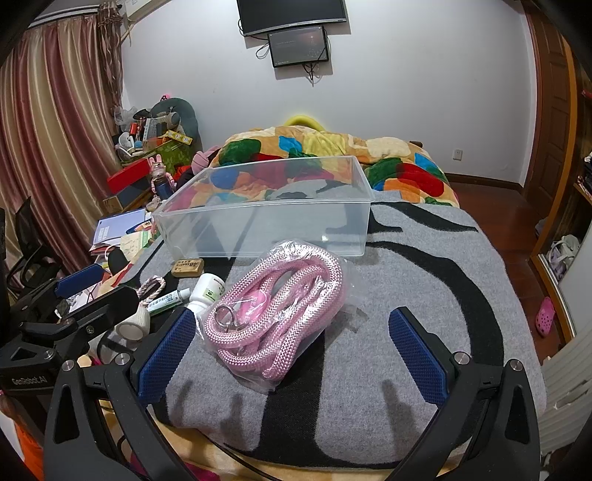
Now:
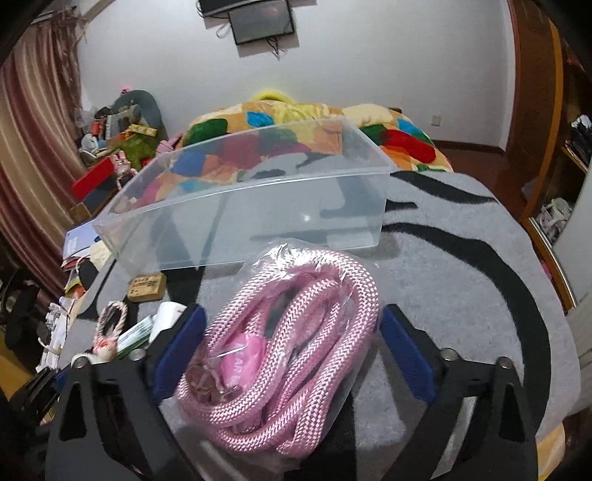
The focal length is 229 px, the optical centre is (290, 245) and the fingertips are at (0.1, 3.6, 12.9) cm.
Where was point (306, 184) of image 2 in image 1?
[318, 207]
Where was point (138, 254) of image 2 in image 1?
[182, 243]
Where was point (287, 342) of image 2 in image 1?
[283, 300]
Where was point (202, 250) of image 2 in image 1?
[234, 246]
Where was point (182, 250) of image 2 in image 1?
[217, 244]
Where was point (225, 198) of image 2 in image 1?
[256, 211]
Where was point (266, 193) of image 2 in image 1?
[287, 210]
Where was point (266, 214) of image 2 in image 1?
[285, 226]
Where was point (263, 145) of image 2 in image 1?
[290, 170]
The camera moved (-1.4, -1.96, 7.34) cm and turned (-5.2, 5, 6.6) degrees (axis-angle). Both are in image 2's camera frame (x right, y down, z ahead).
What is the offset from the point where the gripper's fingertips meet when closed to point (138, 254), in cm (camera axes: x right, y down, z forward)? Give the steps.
Same point in image 1: (182, 243)
Lens distortion: too large to triangulate
Depth ~ 18.2 cm
Right of the camera ~ -14.4 cm
Down from the camera ~ 0.8 cm
Offset = (right, down, depth) - fingertips = (-14.4, 0.8, 18.2) - (0.1, 3.6, 12.9) = (-14.5, -2.8, 5.3) cm
If I closed now, would that point be between the fingertips? no
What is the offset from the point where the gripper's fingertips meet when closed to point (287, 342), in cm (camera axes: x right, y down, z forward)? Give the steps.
Same point in image 1: (283, 300)
Lens distortion: too large to triangulate
Depth ~ 10.0 cm
Right of the camera ~ -0.2 cm
Down from the camera ~ 4.5 cm
Offset = (right, down, depth) - fingertips = (-0.2, 4.5, 10.0) - (0.1, 3.6, 12.9) = (-0.3, 0.9, -2.9) cm
If I closed now, would that point be between the fingertips? maybe
